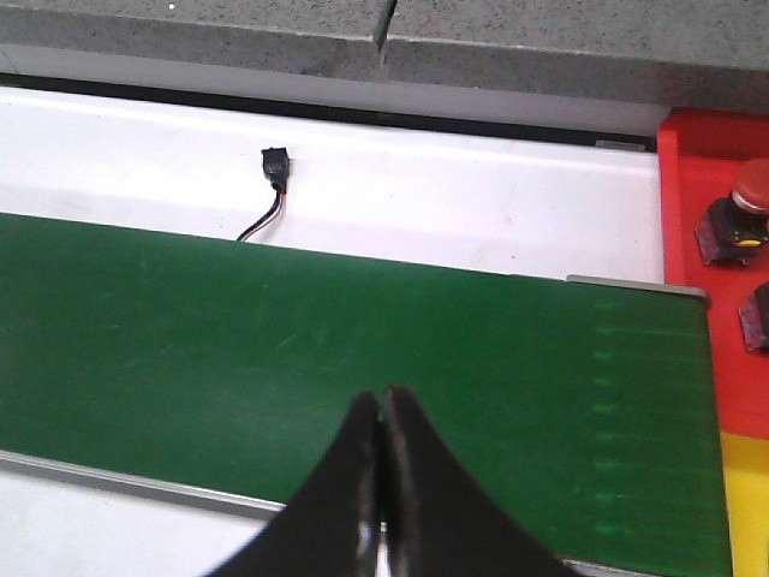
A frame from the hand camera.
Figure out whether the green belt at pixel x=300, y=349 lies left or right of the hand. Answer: left
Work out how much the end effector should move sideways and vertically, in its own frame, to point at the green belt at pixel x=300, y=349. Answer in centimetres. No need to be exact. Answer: left 5 cm and down 9 cm
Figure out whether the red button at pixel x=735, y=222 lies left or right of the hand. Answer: right
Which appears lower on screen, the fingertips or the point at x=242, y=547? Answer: the point at x=242, y=547
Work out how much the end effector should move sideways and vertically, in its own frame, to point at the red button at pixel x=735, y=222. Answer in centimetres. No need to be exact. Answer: right 22 cm and down 3 cm
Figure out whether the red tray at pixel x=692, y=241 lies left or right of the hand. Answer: right
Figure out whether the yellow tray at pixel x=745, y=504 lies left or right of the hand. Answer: right
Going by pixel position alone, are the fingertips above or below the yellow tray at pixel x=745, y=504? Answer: above
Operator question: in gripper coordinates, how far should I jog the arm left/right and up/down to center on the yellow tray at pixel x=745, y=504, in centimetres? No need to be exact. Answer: right 20 cm and down 17 cm
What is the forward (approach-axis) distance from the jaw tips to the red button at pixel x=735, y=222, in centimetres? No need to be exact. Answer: 28 cm
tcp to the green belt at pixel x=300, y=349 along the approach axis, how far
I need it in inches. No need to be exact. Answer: 8 in
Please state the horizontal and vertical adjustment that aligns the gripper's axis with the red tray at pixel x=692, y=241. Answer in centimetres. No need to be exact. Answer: right 22 cm and down 6 cm
